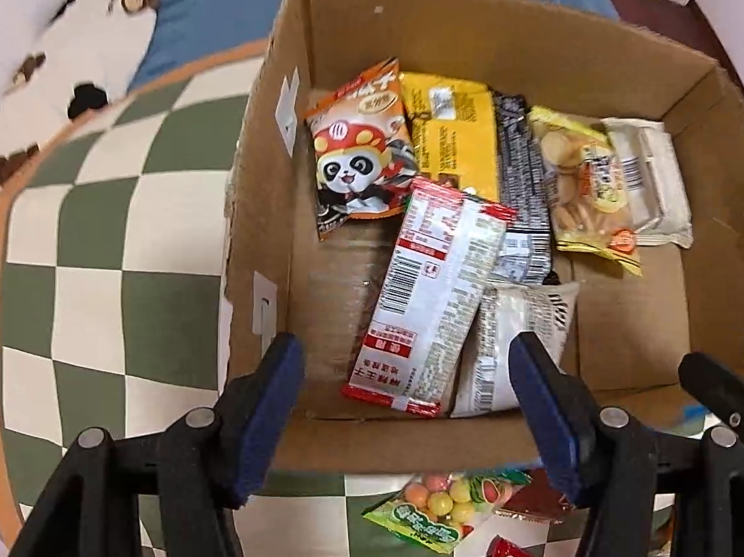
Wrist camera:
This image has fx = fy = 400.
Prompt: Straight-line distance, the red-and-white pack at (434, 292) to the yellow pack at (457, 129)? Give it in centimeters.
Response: 10.0 centimeters

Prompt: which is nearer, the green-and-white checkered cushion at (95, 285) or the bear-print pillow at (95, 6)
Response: the green-and-white checkered cushion

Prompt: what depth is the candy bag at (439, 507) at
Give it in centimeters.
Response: 21.2 centimeters

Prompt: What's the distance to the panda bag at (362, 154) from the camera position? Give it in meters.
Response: 0.235 meters

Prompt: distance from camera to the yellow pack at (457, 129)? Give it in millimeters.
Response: 241 millimeters

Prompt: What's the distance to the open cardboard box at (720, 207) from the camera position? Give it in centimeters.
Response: 24.5 centimeters

